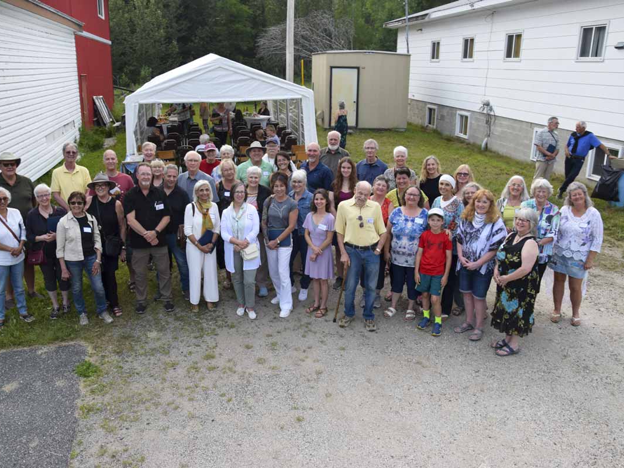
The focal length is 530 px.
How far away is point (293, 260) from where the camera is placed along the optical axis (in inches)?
276

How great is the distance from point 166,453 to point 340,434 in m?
1.32

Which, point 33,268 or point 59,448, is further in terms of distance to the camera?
point 33,268

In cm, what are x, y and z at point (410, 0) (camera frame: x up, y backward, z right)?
(1488, -3412, 629)

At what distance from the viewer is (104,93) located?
21.7 meters

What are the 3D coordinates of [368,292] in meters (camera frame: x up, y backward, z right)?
(-0.65, -5.88, 0.62)

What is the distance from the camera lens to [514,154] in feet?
50.0

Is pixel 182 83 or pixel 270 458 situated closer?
pixel 270 458

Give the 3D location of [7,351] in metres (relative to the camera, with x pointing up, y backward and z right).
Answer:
(-1.18, -5.33, -3.06)

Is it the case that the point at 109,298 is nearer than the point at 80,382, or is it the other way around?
the point at 80,382

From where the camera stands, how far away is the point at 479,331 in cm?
566

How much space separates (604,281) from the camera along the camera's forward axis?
7231 millimetres

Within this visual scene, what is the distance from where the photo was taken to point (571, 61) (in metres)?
12.5

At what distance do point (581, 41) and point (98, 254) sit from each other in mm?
11639

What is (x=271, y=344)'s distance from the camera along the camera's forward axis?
18.3ft

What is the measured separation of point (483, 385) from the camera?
4862 millimetres

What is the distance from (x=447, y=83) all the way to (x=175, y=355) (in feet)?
55.3

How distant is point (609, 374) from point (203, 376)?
381cm

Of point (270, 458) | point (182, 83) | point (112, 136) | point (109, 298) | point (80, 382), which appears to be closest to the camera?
point (270, 458)

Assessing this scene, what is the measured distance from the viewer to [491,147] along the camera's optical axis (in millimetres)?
16547

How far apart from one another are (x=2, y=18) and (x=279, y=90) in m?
5.92

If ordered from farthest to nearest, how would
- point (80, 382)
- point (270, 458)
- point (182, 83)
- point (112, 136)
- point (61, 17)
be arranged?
1. point (112, 136)
2. point (61, 17)
3. point (182, 83)
4. point (80, 382)
5. point (270, 458)

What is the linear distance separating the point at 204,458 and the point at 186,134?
11351 millimetres
